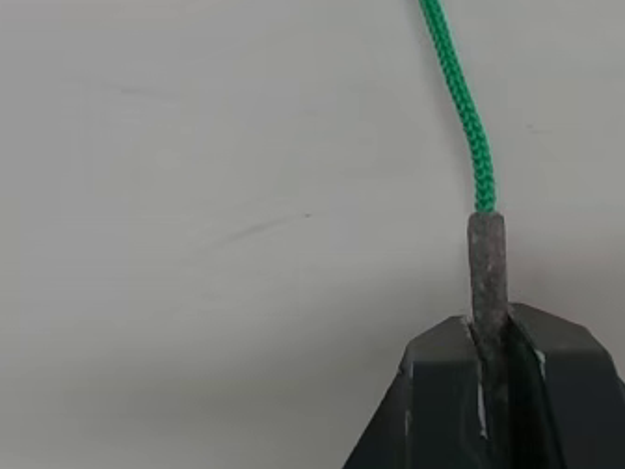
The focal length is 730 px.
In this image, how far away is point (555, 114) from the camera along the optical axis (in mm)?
100

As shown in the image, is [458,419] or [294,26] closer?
[458,419]

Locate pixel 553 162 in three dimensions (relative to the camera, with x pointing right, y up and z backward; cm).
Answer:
(3.4, 1.0, -10.0)

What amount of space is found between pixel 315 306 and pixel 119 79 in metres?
0.045

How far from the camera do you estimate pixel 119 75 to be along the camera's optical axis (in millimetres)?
115

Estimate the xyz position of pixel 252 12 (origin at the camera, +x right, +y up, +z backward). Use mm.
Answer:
(-8, 32, -111)

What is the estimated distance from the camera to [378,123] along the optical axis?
0.349 ft

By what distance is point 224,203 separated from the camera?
11.0cm

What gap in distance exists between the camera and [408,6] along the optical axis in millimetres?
107

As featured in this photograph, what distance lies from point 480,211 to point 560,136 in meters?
0.016

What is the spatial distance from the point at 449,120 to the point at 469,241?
0.80 inches

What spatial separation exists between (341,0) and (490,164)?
0.106 feet

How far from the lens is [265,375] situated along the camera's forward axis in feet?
0.346

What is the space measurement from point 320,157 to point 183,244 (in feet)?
0.078

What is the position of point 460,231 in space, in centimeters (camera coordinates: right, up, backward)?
(2.1, 0.0, -10.3)

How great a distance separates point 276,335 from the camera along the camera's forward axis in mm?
106

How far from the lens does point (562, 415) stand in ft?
0.214

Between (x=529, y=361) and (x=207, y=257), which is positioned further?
(x=207, y=257)

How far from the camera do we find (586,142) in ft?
0.326

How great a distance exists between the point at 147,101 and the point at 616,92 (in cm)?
6.8
